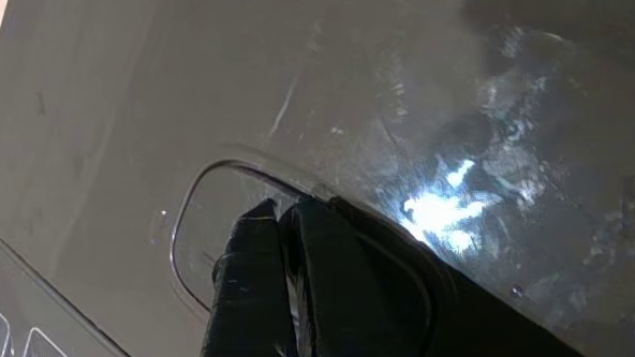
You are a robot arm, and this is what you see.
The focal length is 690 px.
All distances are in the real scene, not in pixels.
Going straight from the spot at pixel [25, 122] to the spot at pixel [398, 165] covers 0.118 meters.
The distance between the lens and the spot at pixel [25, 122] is 0.196 meters.
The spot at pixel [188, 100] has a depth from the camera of 0.166 meters.
